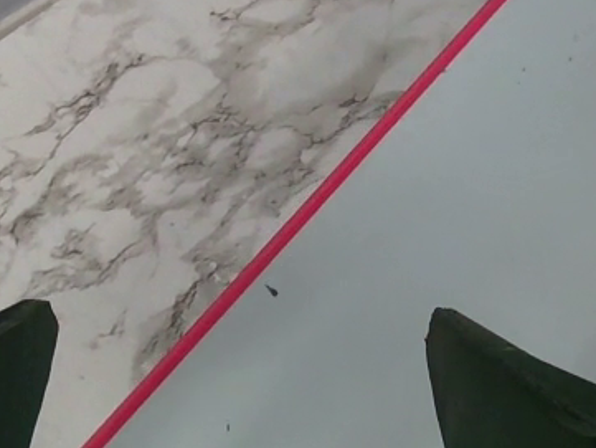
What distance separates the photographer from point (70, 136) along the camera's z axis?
0.455 meters

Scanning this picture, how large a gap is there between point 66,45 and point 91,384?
0.807 ft

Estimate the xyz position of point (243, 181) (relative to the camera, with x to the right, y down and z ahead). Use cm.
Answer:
(-4.0, -3.1, 46.6)

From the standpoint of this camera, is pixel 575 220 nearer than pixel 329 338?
No

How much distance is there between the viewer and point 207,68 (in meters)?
0.482

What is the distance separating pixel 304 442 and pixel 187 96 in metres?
0.277

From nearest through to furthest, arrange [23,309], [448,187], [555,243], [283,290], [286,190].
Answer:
[23,309] → [283,290] → [448,187] → [555,243] → [286,190]

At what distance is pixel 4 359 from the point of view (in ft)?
0.389

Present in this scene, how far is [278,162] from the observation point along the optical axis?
1.551ft

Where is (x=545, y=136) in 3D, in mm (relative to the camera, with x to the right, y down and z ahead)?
(129, -46, 347)

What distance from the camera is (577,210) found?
1.207 ft

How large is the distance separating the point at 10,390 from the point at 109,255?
32.6 centimetres

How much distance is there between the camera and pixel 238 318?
0.886ft

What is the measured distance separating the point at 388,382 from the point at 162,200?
217mm

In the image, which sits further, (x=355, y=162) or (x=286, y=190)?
(x=286, y=190)

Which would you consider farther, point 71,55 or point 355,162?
point 71,55

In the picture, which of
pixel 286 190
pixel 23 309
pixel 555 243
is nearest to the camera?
pixel 23 309

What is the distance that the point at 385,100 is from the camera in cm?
49.8

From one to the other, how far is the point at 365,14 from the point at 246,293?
317mm

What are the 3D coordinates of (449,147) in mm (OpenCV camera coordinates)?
(72, -36, 314)

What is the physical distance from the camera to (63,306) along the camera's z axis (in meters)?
0.426

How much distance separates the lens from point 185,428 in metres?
0.264

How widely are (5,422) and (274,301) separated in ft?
0.543
